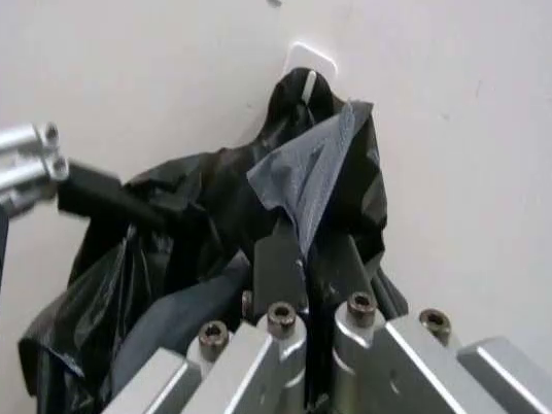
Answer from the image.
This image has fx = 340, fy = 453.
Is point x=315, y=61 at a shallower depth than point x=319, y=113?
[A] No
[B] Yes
[A] No
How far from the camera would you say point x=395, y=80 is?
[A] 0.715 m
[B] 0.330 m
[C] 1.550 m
[B] 0.330 m
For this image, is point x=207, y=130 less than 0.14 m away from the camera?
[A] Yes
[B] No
[B] No
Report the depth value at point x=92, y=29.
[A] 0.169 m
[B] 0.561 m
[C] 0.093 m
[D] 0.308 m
[D] 0.308 m
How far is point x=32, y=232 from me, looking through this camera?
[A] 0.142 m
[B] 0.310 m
[B] 0.310 m
